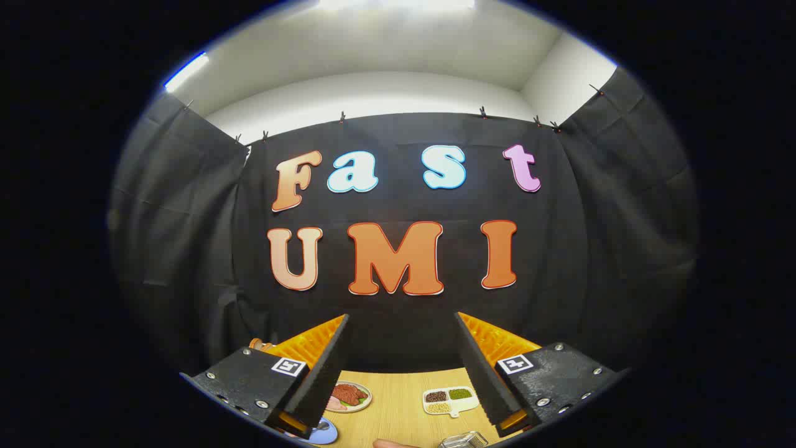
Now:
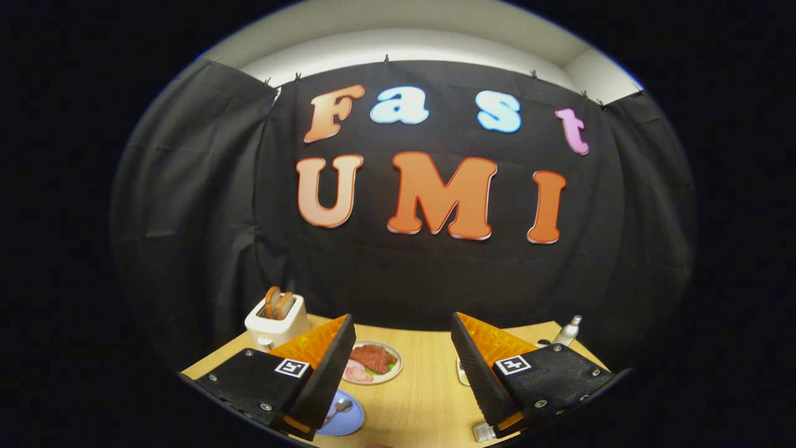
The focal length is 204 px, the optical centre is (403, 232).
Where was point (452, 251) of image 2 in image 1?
[410, 306]
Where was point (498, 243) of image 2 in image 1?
[452, 295]
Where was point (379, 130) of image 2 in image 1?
[336, 200]
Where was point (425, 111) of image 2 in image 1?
[375, 177]
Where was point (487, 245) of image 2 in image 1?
[442, 298]
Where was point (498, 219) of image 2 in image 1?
[449, 274]
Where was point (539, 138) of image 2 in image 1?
[485, 187]
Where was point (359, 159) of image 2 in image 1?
[319, 231]
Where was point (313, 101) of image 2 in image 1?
[278, 167]
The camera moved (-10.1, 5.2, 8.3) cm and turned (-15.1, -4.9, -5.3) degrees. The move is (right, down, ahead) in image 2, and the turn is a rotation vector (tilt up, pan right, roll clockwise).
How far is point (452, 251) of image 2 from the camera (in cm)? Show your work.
In image 1: (410, 306)
Lens distortion: too large to triangulate
Estimated depth: about 69.4 cm
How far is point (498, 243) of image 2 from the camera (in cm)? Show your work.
In image 1: (452, 295)
Lens distortion: too large to triangulate
Estimated depth: about 66.3 cm
